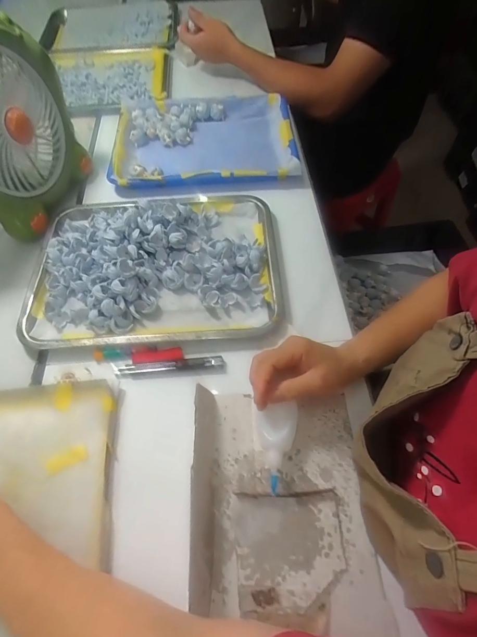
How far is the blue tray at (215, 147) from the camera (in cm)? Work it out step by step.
Endpoints: (112, 150), (295, 139)
Physical span ≈ 35.2 cm
Apparent span = √((295 - 112)² + (150 - 139)²) = 183 px
Focal length ≈ 340 px
Depth = focal length × physical span / apparent span = 340 × 35.2 / 183 = 65.4 cm
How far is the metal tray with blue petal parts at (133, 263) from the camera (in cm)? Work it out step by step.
Endpoints: (20, 310), (282, 286)
Physical span ≈ 37.8 cm
Apparent span = √((282 - 20)² + (310 - 286)²) = 263 px
Depth = focal length × physical span / apparent span = 340 × 37.8 / 263 = 48.9 cm
